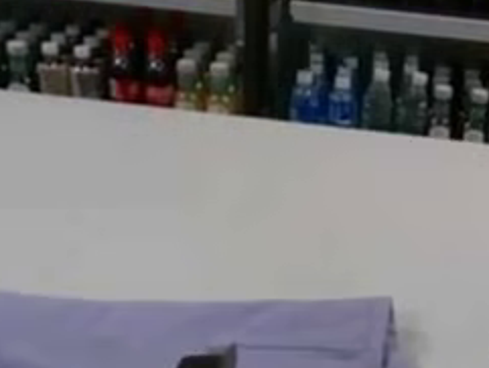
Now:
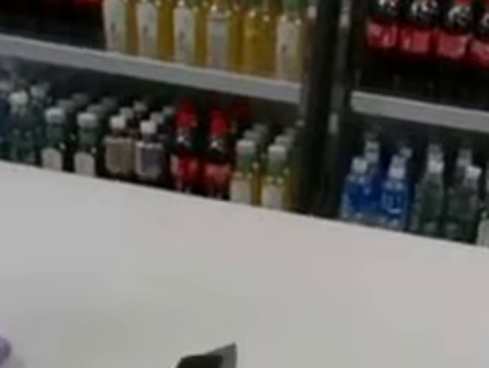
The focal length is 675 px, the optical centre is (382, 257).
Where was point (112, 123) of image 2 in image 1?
[44, 49]
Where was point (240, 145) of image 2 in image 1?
[181, 64]
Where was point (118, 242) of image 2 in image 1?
[45, 152]
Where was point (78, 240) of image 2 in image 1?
[2, 152]
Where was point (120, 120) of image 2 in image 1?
[52, 47]
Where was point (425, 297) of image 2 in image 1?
[359, 186]
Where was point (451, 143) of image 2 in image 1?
[396, 50]
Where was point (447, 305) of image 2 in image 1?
[381, 192]
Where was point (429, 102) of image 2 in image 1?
[370, 7]
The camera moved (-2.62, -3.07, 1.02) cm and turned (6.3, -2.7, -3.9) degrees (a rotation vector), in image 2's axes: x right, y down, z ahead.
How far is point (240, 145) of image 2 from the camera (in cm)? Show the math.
Match in image 1: (181, 64)
Lens distortion: small
With the camera's turn undone = (181, 64) rotated by (-6.3, 2.7, 3.9) degrees = (230, 132)
Disparity in y = 132 - 145 = -13 px
Pixels from centre = 132 - 257 = -125 px
Depth = (focal length × move down - pixels from centre × move ahead) / disparity = (675 × (-3.07) - (-125) × 1.02) / (-13) = (-2072.25 - (-127.5)) / (-13) = -1944.75 / (-13) = 149.6 cm
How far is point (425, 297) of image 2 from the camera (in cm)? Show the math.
Match in image 1: (359, 186)
Lens distortion: small
With the camera's turn undone = (359, 186) rotated by (-6.3, 2.7, 3.9) degrees = (393, 260)
Disparity in y = 260 - 297 = -37 px
Pixels from centre = 260 - 257 = 3 px
Depth = (focal length × move down - pixels from centre × move ahead) / disparity = (675 × (-3.07) - 3 × 1.02) / (-37) = (-2072.25 - 3.06) / (-37) = -2075.31 / (-37) = 56.1 cm
